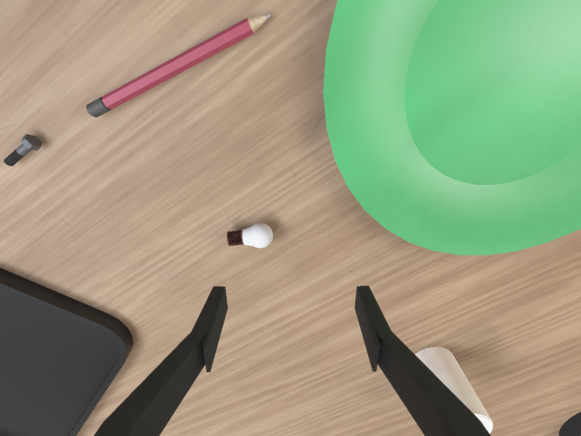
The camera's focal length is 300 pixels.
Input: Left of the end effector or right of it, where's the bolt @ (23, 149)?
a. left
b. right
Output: a. left
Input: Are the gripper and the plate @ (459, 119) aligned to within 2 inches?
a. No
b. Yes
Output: a. No
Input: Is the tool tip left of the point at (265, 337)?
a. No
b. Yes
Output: a. No
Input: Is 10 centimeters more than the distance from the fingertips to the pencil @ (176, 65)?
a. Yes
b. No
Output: b. No
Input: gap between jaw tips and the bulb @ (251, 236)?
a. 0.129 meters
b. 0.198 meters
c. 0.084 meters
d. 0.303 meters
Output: c. 0.084 meters
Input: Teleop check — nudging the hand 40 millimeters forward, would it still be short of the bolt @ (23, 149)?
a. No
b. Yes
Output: b. Yes
